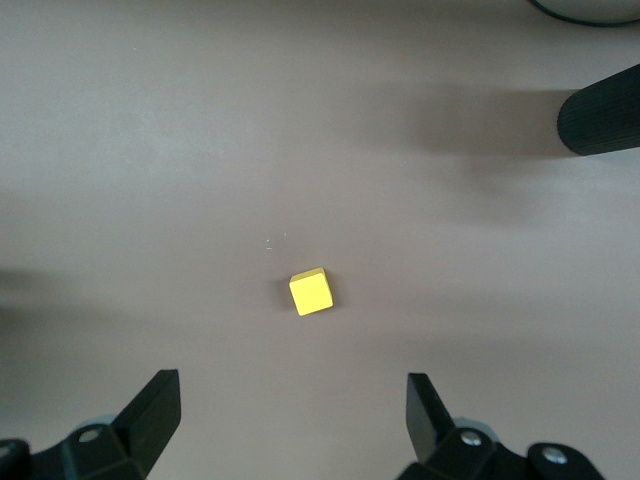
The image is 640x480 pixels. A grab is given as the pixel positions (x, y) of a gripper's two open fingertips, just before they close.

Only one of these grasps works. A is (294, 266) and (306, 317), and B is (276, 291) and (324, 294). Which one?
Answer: A

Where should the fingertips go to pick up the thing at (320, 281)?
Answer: [[289, 296], [334, 281]]

